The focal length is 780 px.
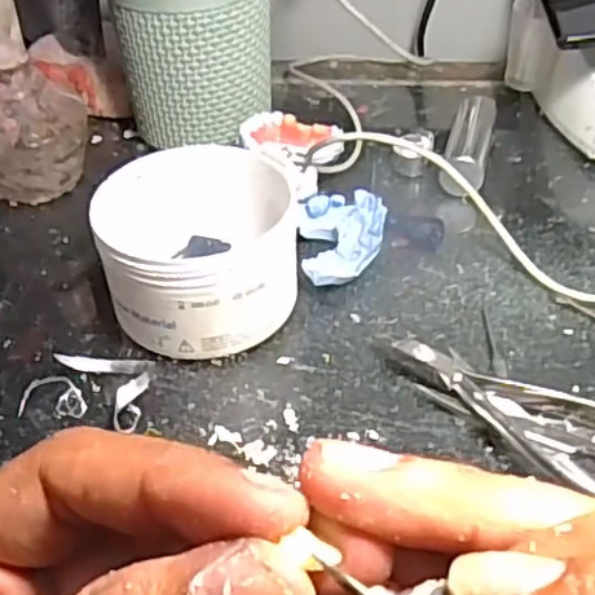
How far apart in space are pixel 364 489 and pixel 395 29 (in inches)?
21.22

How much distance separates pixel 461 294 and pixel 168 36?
21.5 centimetres

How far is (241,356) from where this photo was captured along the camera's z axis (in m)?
0.36

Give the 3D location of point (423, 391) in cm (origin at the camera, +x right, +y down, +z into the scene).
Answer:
(5.5, 4.1, 33.9)

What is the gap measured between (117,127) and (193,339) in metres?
0.24

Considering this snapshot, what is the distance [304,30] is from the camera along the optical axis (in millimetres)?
608

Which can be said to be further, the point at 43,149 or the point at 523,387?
the point at 43,149

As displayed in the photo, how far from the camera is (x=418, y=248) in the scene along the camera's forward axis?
419mm

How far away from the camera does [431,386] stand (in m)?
0.34

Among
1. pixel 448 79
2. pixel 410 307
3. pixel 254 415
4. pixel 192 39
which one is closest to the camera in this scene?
pixel 254 415

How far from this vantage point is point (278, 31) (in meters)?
0.61

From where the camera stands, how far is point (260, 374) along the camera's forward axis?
0.35m

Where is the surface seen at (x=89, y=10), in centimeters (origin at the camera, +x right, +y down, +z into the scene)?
(-13.8, -19.0, 51.5)

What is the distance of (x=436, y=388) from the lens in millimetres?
337

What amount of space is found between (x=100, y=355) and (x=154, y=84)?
0.606 ft

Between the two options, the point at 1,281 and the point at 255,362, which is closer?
the point at 255,362

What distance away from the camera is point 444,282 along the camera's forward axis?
1.311ft

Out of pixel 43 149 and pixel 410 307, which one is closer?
pixel 410 307

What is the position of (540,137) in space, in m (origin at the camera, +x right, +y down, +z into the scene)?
(0.159, -0.105, 0.519)

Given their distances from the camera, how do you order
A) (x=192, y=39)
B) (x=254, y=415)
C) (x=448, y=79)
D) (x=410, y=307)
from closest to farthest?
(x=254, y=415) < (x=410, y=307) < (x=192, y=39) < (x=448, y=79)

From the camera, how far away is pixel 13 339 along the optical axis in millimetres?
371

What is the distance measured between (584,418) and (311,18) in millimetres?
398

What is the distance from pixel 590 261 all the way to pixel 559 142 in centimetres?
12.1
